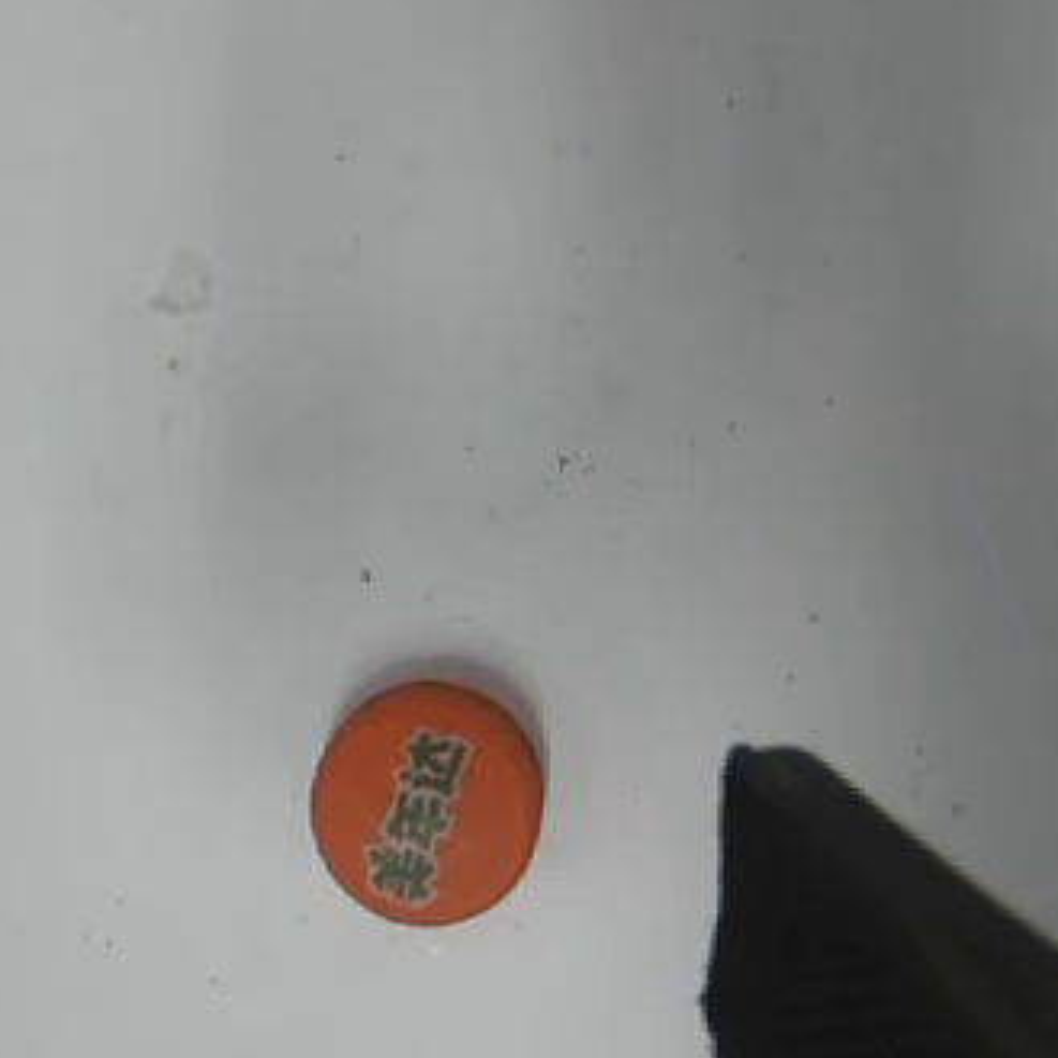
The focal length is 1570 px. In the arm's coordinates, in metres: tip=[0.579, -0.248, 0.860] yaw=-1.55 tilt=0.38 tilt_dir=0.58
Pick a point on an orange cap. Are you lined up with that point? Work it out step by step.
Orange cap: pixel (432, 776)
Going straight down, the gripper lands at: (447, 675)
Gap right in the picture: about -0.001 m
Gap up in the picture: about -0.012 m
Picture right, in the arm's axes = (cos(yaw), sin(yaw)) = (cos(-1.55), sin(-1.55)) = (0.021, -1.000)
Picture up, in the arm's axes = (-sin(yaw), cos(yaw)) = (1.000, 0.021)
Move = gap right * picture right + gap up * picture up = -0.001 * (0.021, -1.000) + (-0.012) * (1.000, 0.021) = (-0.012, 0.001) m
Target = tip + move = (0.579, -0.248) + (-0.012, 0.001) = (0.567, -0.247) m
Distance to move = sqrt((-0.012)^2 + 0.001^2) = 0.012 m
Lined up (within 0.02 m)? 0.012 < 0.02, so yes
